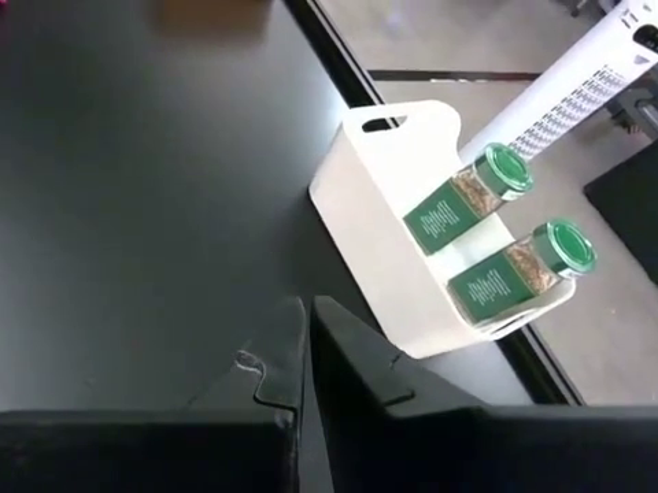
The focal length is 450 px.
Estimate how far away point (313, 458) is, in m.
0.288
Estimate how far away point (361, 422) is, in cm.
6.7
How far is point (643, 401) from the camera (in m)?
1.673
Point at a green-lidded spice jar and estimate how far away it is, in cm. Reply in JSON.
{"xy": [550, 258], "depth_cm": 31.0}
